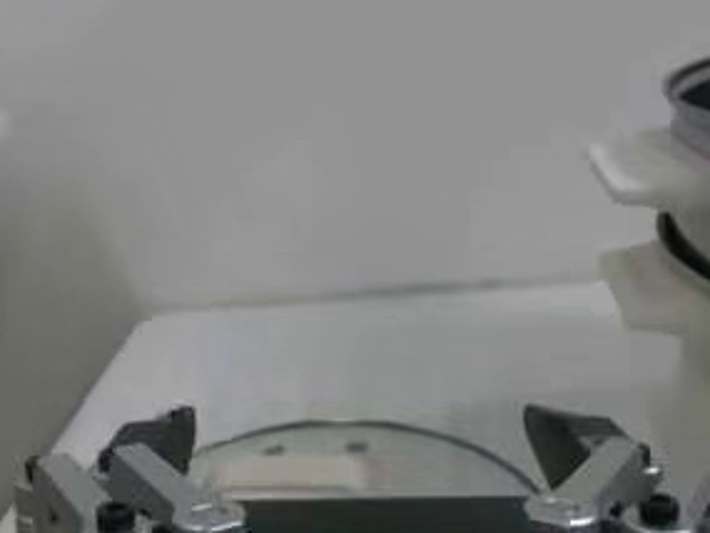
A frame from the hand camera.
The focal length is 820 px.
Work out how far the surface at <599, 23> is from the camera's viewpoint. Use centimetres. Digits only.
66.8

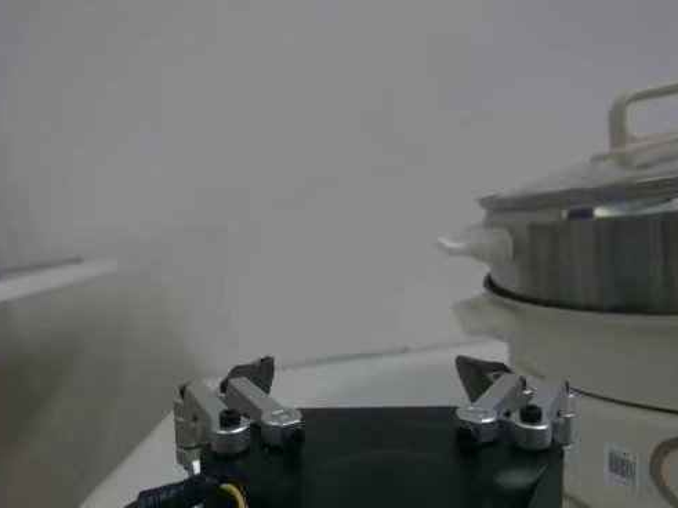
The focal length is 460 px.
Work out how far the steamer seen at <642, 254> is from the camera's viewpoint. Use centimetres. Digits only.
23.9

